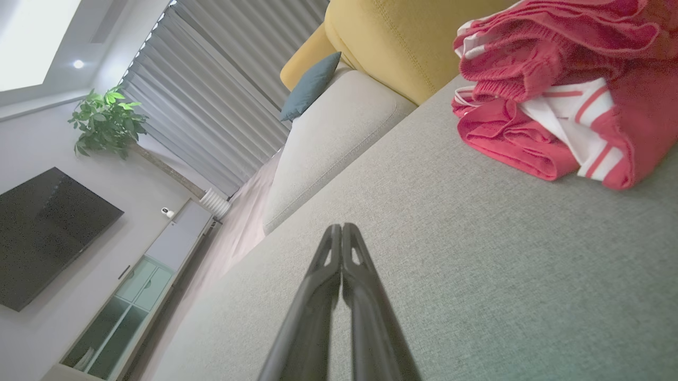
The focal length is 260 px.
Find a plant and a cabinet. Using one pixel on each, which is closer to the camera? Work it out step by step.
Plant: at (106, 121), depth ≈ 278.4 cm
Cabinet: at (138, 286), depth ≈ 210.9 cm
Compare the depths: 210.9 < 278.4
Answer: cabinet
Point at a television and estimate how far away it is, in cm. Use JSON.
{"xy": [48, 233], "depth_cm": 199.0}
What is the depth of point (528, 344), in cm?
14.2
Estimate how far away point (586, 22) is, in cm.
14.2
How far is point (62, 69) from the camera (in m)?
2.761
